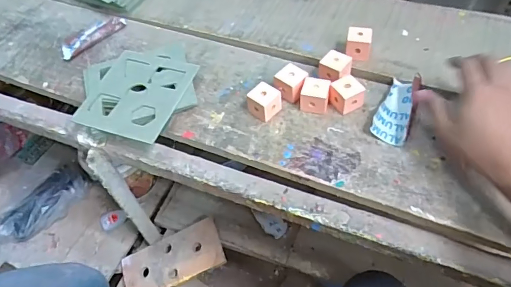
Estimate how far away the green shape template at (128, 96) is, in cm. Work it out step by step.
Opposite edges: (84, 88), (193, 88)
Actual span ≈ 14.4 cm
Span in pixels = 193 − 84 = 109 px
Focal length ≈ 410 px
Depth = focal length × actual span / span in pixels = 410 × 14.4 / 109 = 54.2 cm
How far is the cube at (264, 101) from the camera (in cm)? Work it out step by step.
Opposite edges: (250, 113), (278, 89)
Actual span ≈ 4.5 cm
Span in pixels = √((278 − 250)² + (113 − 89)²) = 37 px
Depth = focal length × actual span / span in pixels = 410 × 4.5 / 37 = 49.9 cm
